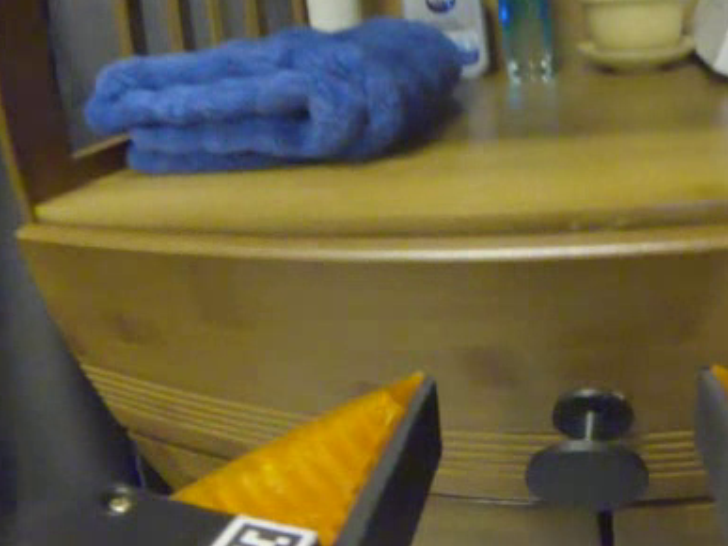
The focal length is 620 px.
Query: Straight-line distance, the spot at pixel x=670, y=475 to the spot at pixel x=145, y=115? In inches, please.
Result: roughly 11.5 inches
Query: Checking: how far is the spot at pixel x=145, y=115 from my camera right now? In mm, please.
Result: roughly 287 millimetres
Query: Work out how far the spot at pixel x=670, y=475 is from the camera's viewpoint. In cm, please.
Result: roughly 20.4 centimetres
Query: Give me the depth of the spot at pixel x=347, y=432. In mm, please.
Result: roughly 130 millimetres
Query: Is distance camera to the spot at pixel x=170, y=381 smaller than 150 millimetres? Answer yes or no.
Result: no
